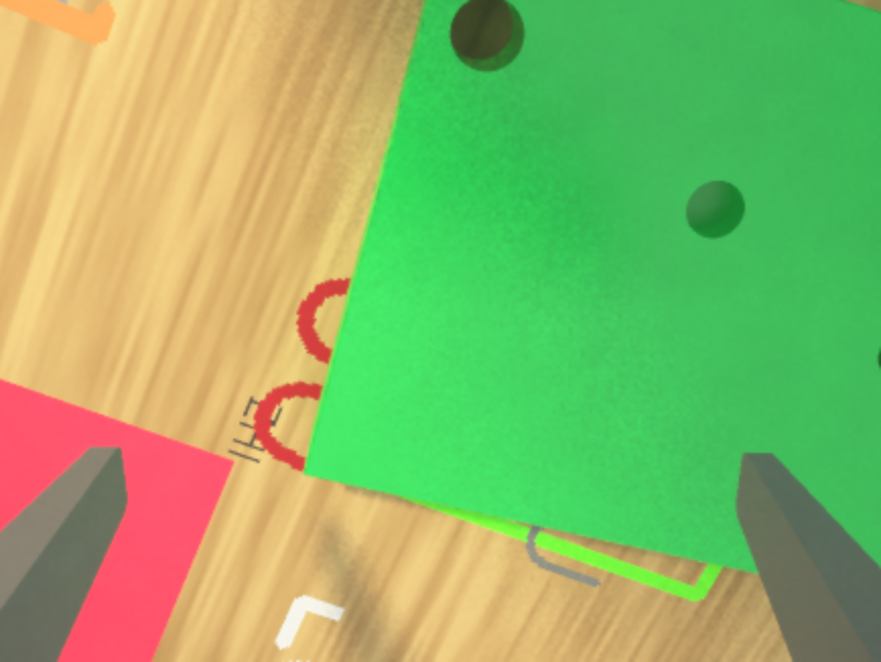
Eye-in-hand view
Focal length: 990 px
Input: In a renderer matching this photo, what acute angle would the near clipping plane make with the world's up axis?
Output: 68°.
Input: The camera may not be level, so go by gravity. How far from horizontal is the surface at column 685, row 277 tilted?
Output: 0°.
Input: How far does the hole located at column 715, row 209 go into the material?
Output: 8 millimetres.
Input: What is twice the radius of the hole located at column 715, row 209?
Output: 12 millimetres.
